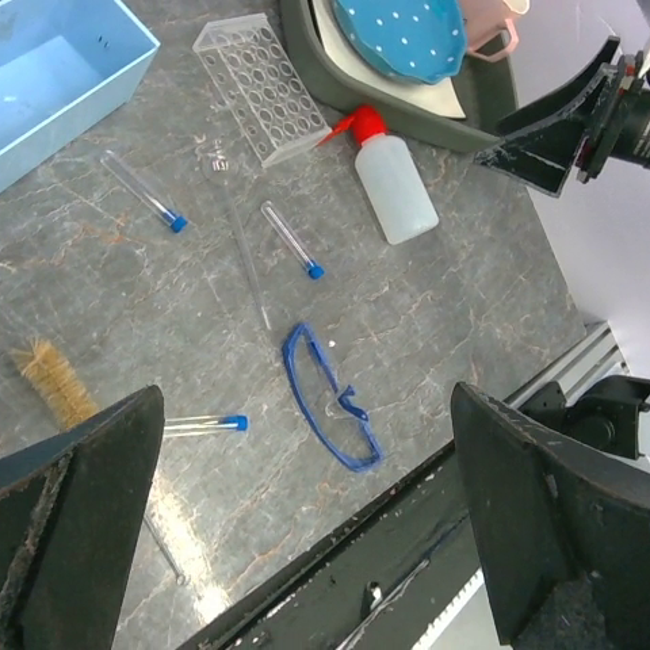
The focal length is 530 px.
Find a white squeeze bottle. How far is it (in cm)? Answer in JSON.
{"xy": [396, 190], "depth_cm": 55.0}
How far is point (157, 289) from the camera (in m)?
0.425
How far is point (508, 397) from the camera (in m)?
0.651
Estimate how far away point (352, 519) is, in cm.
48.1
